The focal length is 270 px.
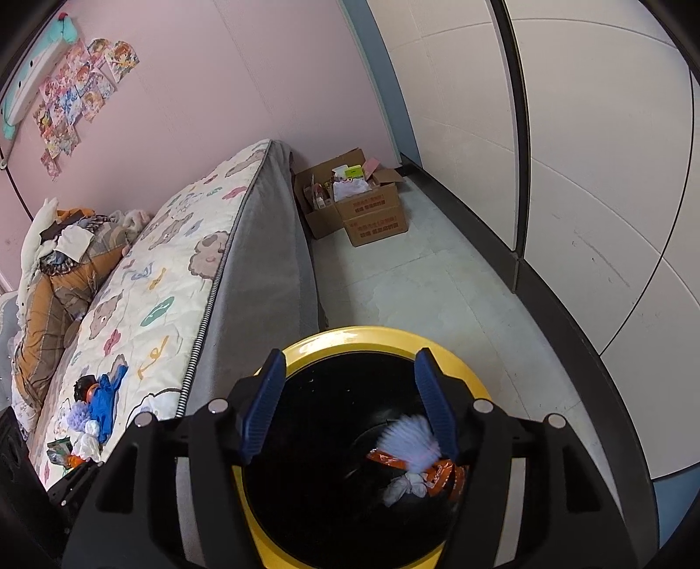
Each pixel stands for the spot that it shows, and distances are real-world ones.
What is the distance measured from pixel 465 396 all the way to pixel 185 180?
186.4 cm

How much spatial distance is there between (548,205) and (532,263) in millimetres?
210

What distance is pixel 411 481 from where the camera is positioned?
33.1 cm

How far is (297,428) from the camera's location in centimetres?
30.9

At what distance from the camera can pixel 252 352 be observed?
39.2 cm

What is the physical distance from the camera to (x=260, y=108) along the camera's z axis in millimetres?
1229

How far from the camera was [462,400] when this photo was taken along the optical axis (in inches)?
3.11

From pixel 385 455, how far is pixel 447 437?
1.087 ft

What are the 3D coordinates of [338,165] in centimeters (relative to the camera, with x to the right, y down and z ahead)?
(-8.1, -72.7, 153.4)

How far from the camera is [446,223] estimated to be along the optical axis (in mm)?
1211

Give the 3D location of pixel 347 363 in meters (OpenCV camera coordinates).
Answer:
(-0.005, 0.089, 0.296)

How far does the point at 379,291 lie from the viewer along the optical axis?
106.3 cm

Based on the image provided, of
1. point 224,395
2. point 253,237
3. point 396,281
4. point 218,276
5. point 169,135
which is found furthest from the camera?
point 169,135

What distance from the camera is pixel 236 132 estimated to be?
1.292 m

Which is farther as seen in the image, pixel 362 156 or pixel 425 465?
pixel 362 156

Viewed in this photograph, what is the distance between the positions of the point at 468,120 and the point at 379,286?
0.702 metres

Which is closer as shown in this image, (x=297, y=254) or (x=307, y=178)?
(x=297, y=254)

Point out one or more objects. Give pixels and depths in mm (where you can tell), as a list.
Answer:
- white tissue (405, 486): 325 mm
- orange wrapper (442, 477)
- blue glove (105, 403)
